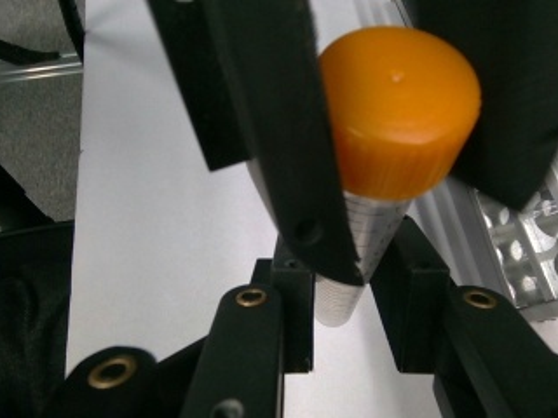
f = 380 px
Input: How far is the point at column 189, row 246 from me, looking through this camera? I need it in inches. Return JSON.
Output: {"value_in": 8.5}
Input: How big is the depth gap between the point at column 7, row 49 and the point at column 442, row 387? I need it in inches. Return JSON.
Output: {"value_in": 42.7}
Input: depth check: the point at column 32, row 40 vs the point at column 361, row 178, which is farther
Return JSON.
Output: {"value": "point at column 32, row 40"}
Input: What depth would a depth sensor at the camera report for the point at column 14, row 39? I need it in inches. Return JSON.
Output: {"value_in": 50.2}
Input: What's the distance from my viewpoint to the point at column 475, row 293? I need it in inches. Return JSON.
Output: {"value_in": 2.7}
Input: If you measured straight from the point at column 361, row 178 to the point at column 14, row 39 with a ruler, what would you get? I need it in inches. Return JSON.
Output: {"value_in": 63.0}
